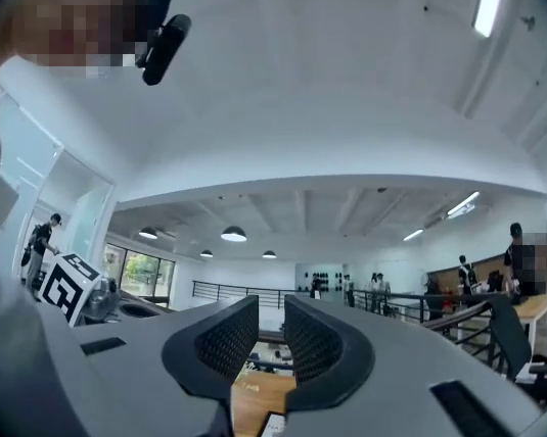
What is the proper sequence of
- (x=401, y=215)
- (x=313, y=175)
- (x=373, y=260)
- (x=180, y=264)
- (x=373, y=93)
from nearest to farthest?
(x=313, y=175) < (x=373, y=93) < (x=401, y=215) < (x=373, y=260) < (x=180, y=264)

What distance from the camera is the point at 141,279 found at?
18.363 ft

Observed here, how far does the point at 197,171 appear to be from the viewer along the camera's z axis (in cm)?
162.4

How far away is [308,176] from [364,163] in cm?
53.6

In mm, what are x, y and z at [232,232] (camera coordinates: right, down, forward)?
(-824, 279, 3059)

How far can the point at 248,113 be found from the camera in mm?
1862

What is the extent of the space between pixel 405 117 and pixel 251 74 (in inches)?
83.88

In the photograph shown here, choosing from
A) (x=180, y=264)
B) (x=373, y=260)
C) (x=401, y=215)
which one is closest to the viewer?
(x=401, y=215)

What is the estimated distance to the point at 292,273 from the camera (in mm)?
6893

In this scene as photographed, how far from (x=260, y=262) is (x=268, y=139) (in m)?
6.444

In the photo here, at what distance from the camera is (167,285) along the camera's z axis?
6372mm

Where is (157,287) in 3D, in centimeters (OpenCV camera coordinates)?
(-541.0, 322.7, 595.9)

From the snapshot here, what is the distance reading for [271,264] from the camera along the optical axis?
7149 mm

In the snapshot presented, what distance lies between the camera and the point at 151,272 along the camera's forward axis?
234.77 inches

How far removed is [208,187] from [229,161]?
1.153ft

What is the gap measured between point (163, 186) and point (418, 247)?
29.797 ft

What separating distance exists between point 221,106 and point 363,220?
5586 millimetres

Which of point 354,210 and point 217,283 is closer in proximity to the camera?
point 354,210

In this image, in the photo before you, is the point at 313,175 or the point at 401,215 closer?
the point at 313,175

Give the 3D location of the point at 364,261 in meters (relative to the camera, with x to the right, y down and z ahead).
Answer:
(3.964, 1.910, 6.041)

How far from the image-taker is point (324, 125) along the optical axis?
1.521 meters

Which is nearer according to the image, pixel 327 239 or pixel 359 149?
pixel 359 149

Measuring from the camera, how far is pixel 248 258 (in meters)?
7.283
